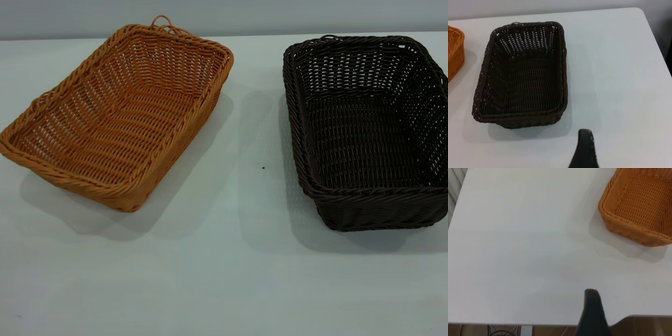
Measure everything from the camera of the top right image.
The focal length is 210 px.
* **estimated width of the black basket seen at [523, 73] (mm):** 197
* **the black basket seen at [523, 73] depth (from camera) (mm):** 583
